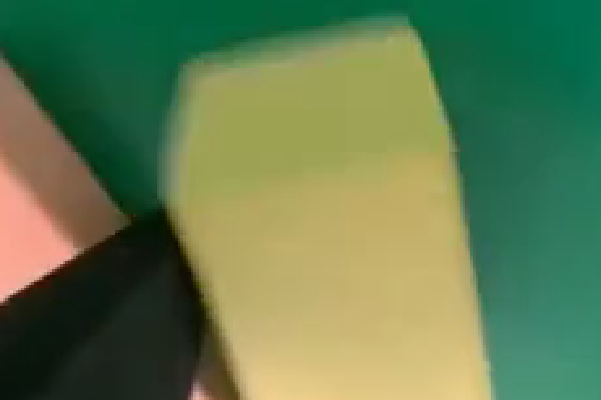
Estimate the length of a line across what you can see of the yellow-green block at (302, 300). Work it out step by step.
Actual size ≈ 2.8 cm
Edges: (209, 320), (472, 264)
Size in pixels = sqrt((472 - 209)^2 + (320 - 264)^2) = 269 px
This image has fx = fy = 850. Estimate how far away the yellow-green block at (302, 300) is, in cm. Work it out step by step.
Depth = focal length * actual size / size in pixels = 850 * 2.8 / 269 = 8.8 cm
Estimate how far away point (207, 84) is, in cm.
9.7
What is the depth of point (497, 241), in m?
0.127
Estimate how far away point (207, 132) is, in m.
0.089
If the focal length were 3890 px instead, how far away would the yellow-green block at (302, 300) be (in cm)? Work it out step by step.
Depth = focal length * actual size / size in pixels = 3890 * 2.8 / 269 = 40.5 cm
